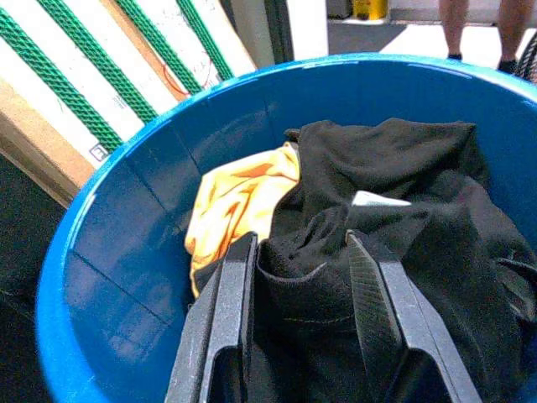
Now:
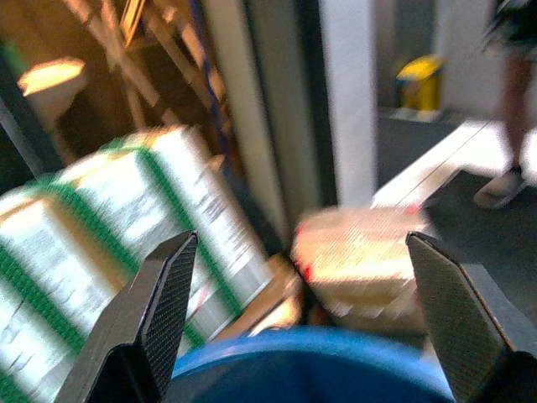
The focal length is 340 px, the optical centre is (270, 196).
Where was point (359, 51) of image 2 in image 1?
out of view
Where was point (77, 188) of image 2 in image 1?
out of view
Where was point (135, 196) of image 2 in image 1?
out of view
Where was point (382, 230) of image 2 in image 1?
hidden
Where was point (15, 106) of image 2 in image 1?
out of view
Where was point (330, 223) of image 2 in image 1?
hidden
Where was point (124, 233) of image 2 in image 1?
[151, 19]
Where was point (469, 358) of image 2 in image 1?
on the gripper
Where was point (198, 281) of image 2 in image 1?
[210, 70]
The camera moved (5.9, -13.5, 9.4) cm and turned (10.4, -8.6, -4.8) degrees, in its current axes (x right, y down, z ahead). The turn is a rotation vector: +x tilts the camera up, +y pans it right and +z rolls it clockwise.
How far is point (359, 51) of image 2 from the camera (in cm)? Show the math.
Same point in image 1: out of view, so can't triangulate
Estimated depth: about 95.0 cm
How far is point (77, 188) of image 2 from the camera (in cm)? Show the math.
Same point in image 1: out of view, so can't triangulate
Estimated depth: about 23.5 cm
